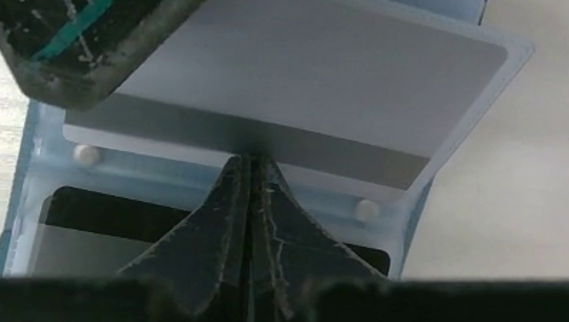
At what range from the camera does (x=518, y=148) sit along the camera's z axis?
6.86 inches

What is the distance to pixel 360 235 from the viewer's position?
0.162 m

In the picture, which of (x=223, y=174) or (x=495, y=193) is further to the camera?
(x=495, y=193)

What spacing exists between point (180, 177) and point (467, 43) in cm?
7.3

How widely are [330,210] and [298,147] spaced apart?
0.067 ft

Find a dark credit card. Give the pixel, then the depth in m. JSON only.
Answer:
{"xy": [84, 215], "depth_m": 0.142}

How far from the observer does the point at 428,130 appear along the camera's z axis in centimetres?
14.9

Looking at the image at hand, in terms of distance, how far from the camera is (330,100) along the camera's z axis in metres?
0.141

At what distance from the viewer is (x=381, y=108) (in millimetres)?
144

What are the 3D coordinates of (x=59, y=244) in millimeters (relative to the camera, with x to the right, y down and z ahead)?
(-52, 19, 141)

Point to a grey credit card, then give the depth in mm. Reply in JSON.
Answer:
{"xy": [325, 74], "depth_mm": 137}

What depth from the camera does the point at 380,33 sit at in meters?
0.132

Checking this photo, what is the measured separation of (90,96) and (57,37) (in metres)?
0.011

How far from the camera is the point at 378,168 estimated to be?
0.507ft

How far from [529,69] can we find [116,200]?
0.114 metres

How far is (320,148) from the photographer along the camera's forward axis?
149mm

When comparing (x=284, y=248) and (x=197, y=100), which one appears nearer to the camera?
(x=284, y=248)

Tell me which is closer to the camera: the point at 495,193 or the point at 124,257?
the point at 124,257

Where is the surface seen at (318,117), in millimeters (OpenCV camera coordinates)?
(8, -10, 144)
